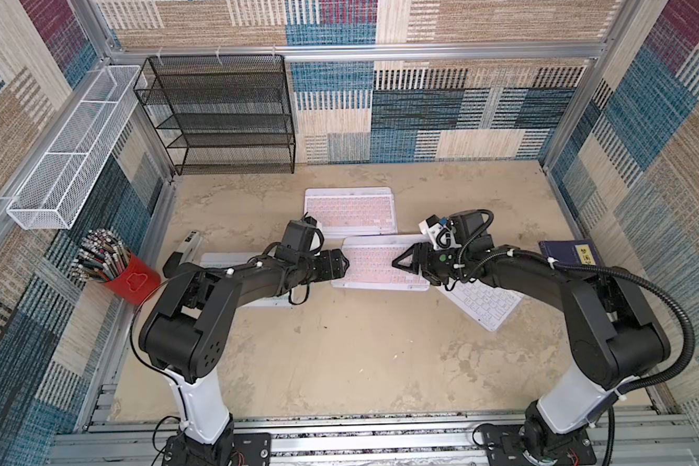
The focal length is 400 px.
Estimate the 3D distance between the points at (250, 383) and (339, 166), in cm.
68.0
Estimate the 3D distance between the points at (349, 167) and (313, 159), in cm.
11.8
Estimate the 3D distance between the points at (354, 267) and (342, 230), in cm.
13.6
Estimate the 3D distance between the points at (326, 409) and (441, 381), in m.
0.248
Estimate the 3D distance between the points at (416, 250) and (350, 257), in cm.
20.6
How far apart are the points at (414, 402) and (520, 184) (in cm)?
72.4
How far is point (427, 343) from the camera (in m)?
0.885
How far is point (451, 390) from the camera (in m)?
0.826
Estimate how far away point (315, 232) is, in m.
0.820
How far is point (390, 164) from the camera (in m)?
1.270
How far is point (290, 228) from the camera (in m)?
0.793
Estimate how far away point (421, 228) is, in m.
0.914
